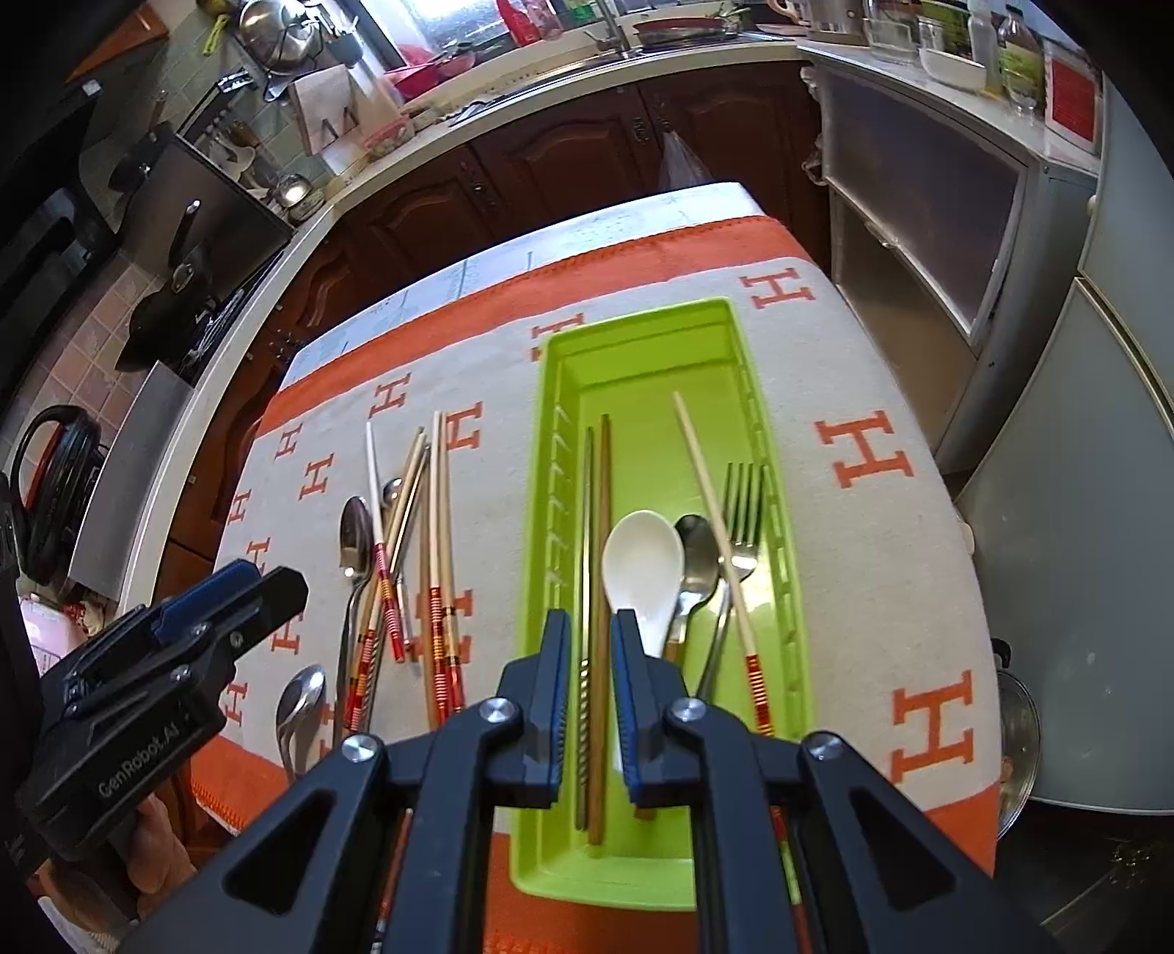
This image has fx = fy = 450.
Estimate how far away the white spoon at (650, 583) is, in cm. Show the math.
Physical span ≈ 4.0 cm
Endpoints: (602, 571), (678, 590)
Apparent span = √((678 − 602)² + (590 − 571)²) = 78 px
Distance from the camera = focal length × physical span / apparent span = 450 × 4.0 / 78 = 23.1 cm
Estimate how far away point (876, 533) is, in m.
0.192
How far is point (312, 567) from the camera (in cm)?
32.6
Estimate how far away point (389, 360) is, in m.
0.422
